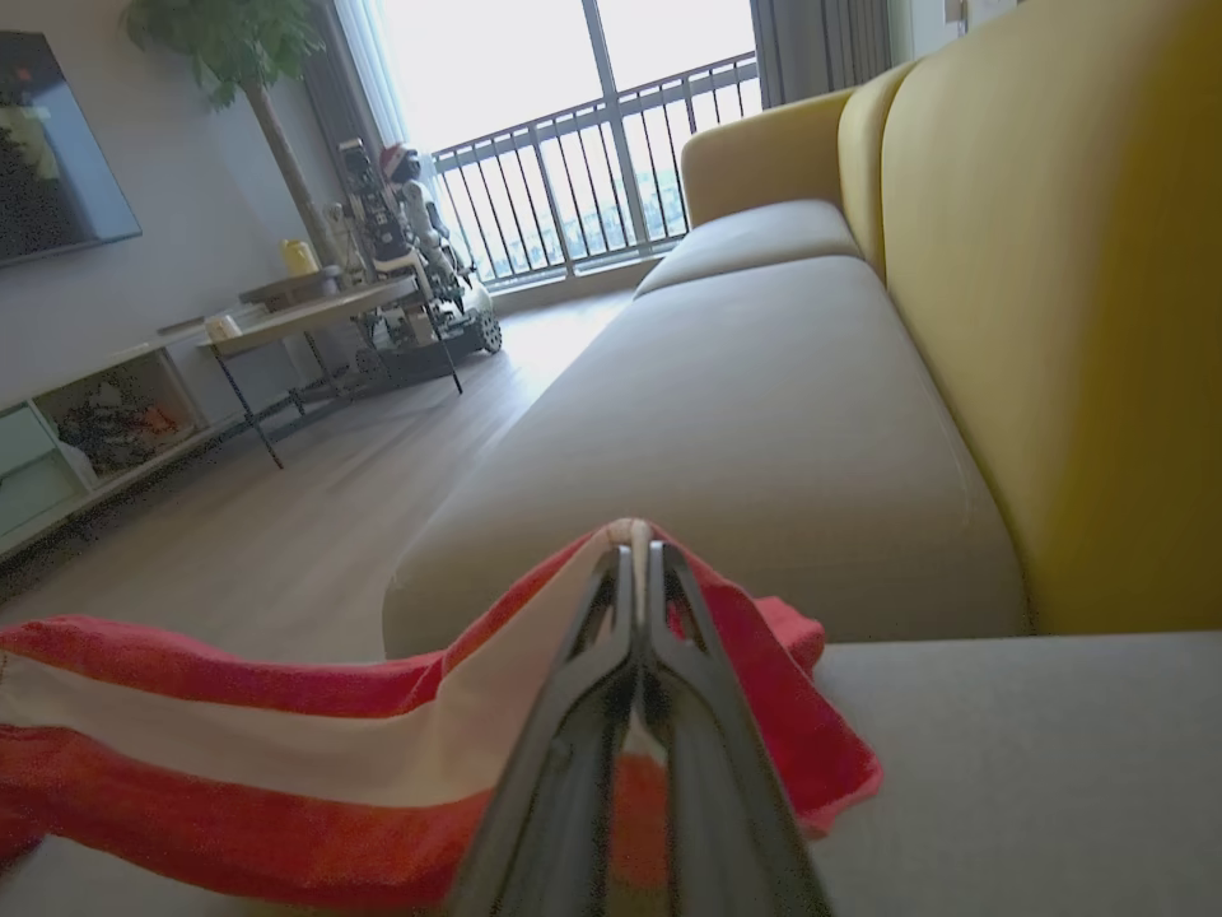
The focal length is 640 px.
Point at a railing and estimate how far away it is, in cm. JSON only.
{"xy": [532, 180], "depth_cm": 347.6}
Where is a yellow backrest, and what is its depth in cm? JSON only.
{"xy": [1166, 157], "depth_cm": 28.5}
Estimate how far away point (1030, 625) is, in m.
0.447
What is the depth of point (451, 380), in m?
2.657
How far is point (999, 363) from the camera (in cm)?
48.3
